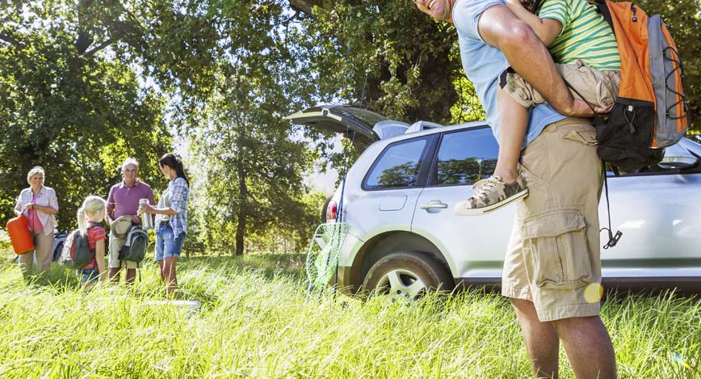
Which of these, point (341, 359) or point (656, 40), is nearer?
point (656, 40)

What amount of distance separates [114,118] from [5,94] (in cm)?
291

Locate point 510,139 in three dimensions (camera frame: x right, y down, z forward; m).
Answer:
(0.51, -0.16, 2.01)

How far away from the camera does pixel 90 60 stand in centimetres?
1971

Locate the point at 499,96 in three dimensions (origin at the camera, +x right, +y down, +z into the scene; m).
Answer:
(0.49, -0.30, 2.06)

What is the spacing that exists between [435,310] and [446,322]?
1.82 ft

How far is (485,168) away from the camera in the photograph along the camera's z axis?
4.57 metres

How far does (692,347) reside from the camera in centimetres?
264

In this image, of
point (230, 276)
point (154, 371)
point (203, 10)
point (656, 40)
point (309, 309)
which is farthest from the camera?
point (203, 10)

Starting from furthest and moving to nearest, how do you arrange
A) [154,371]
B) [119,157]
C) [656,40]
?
[119,157], [154,371], [656,40]

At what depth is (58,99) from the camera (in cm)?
1814

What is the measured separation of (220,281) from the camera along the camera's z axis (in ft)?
21.9

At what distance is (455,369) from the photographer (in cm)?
252

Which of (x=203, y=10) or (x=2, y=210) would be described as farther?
(x=2, y=210)

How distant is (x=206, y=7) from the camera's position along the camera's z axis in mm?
11561

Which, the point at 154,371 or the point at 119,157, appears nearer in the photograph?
the point at 154,371

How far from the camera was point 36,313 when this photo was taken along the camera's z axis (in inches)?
133

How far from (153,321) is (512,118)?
2163 millimetres

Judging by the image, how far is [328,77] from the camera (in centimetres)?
1076

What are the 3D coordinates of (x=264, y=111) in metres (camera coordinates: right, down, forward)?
(-1.74, -1.58, 13.07)

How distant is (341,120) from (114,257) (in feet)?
9.71

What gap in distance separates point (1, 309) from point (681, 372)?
3.27m

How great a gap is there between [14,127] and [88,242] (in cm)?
1340
